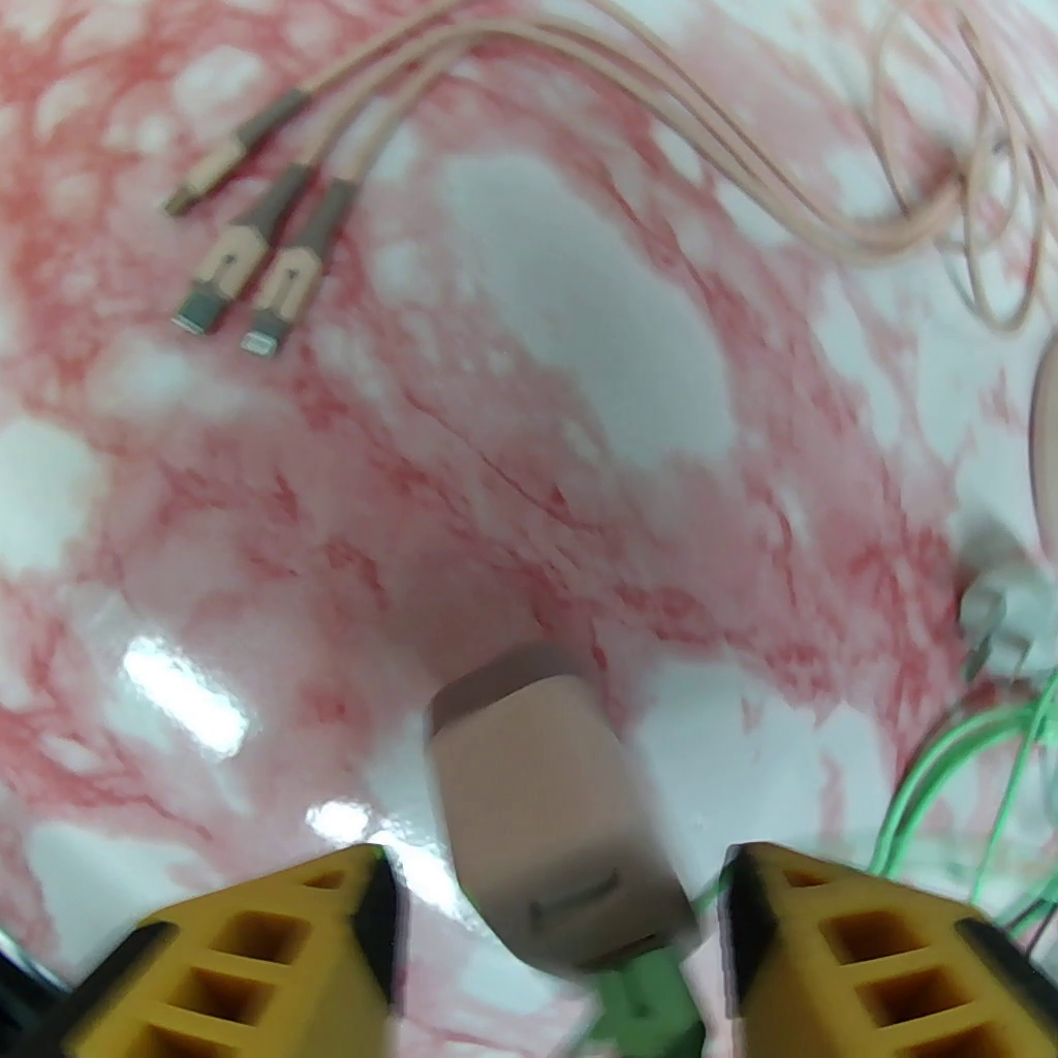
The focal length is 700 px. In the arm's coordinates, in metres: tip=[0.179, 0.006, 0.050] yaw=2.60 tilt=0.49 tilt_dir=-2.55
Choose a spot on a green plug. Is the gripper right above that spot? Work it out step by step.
Green plug: at (645, 978)
Spot straight below the gripper: (523, 854)
Gap right in the picture ≈ 0.009 m
Gap up in the picture ≈ -0.007 m
Picture right, in the arm's axes = (cos(yaw), sin(yaw)) = (cos(2.60), sin(2.60)) = (-0.857, 0.516)
Picture up, in the arm's axes = (-sin(yaw), cos(yaw)) = (-0.516, -0.857)
Move = gap right × picture right + gap up × picture up = 0.009 × (-0.857, 0.516) + (-0.007) × (-0.516, -0.857) = (-0.004, 0.011) m
Goal = tip + move = (0.179, 0.006) + (-0.004, 0.011) = (0.175, 0.017) m
Length of the move = √((-0.004)² + 0.011²) = 0.012 m
Lined up (within 0.02 m)? 0.012 < 0.02, so yes
